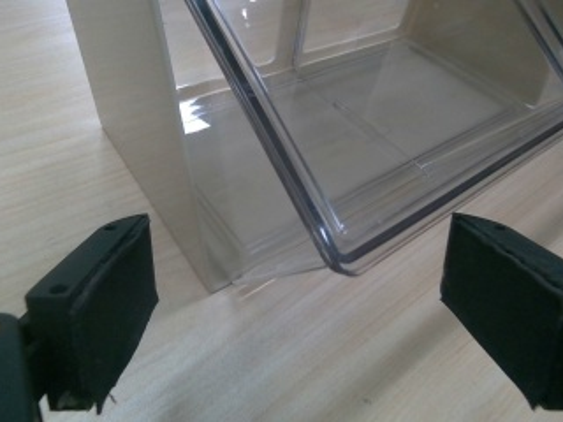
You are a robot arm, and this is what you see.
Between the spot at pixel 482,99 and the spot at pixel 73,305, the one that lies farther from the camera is the spot at pixel 482,99.
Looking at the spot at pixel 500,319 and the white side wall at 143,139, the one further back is the white side wall at 143,139.
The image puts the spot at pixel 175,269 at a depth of 6.4 inches.
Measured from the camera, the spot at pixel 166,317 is 5.9 inches away.
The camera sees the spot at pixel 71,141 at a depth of 8.0 inches.
